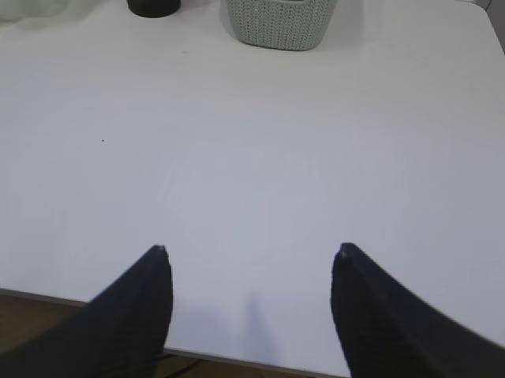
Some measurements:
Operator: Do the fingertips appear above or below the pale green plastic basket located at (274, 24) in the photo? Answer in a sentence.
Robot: The fingertips appear below the pale green plastic basket located at (274, 24) in the photo.
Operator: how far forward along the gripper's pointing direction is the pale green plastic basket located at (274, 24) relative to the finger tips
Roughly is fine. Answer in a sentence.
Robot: Moving straight along its axis, the tool tip reaches the level of the pale green plastic basket after 433 millimeters.
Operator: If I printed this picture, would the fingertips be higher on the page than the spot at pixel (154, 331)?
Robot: Yes.
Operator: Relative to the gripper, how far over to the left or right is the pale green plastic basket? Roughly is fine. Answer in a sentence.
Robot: Measured sideways from the fingers, the position of the pale green plastic basket is 39 millimeters to the right.
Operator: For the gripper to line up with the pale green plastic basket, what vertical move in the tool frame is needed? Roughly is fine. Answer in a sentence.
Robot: On the wrist cam picture, the pale green plastic basket is away from where the fingers aim, vertically, by 42 millimeters up.
